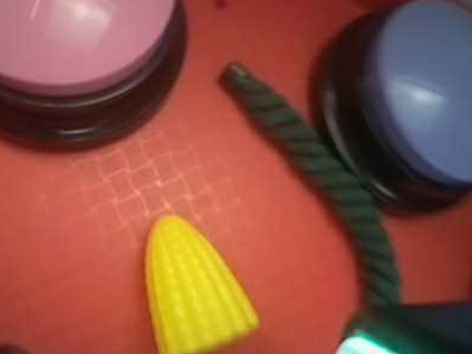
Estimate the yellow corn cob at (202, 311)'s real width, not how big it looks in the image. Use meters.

0.025 m

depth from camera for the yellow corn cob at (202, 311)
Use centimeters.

11.0 cm

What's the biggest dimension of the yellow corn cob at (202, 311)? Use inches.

1.6 in

